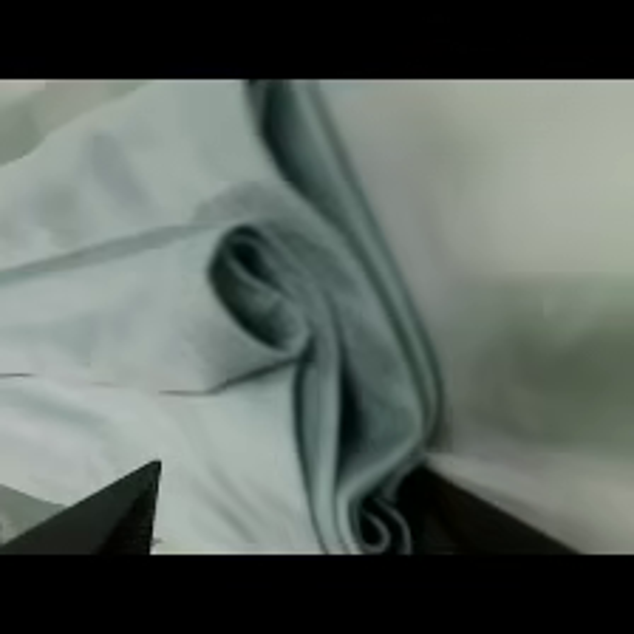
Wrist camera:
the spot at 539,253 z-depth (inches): 5.0
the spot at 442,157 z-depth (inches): 5.0
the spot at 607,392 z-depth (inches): 5.3
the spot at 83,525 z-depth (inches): 5.7
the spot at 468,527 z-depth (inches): 5.8
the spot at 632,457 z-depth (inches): 5.6
